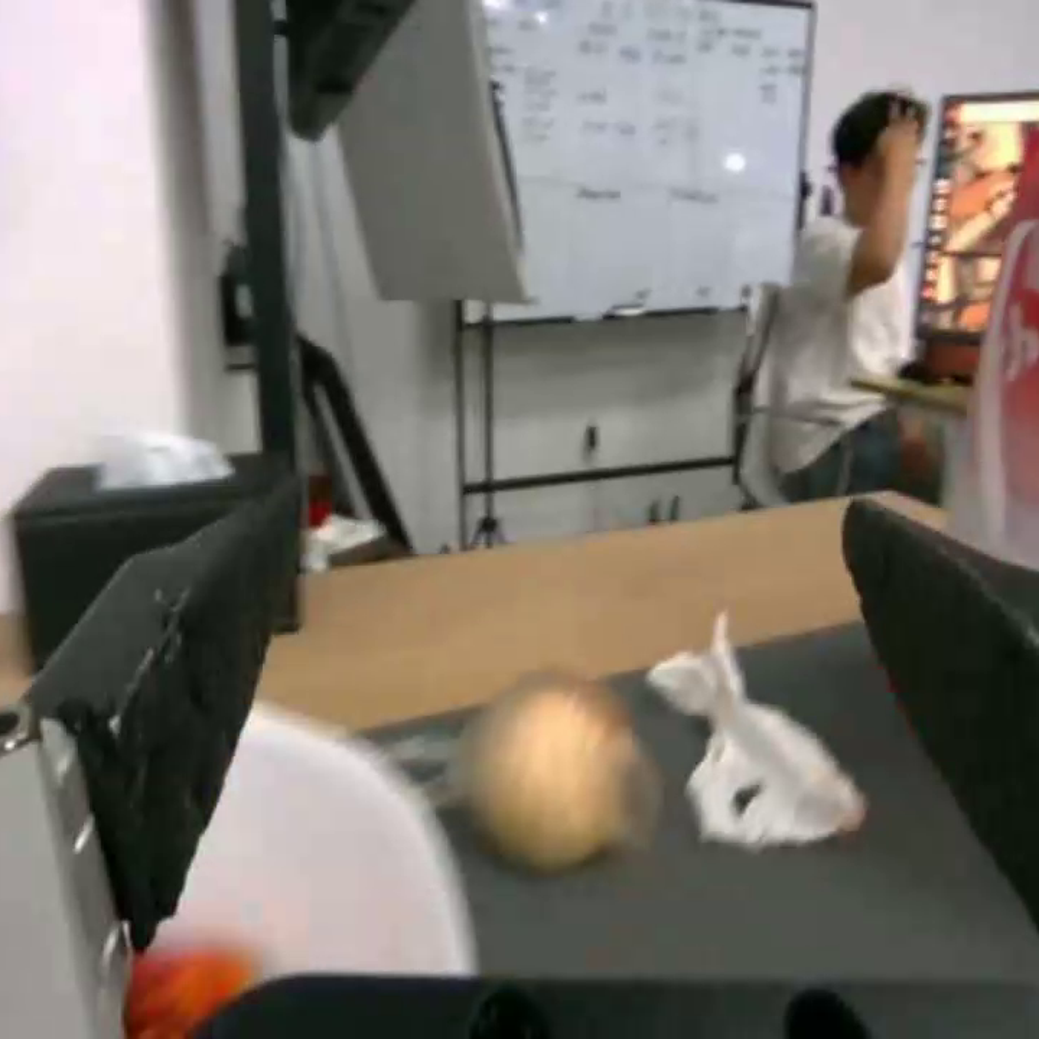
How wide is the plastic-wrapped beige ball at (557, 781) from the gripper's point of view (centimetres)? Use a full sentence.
The plastic-wrapped beige ball at (557, 781) is approximately 8.6 centimetres in width.
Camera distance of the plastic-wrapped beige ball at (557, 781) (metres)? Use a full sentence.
The range from the camera to the plastic-wrapped beige ball at (557, 781) is 0.335 metres.
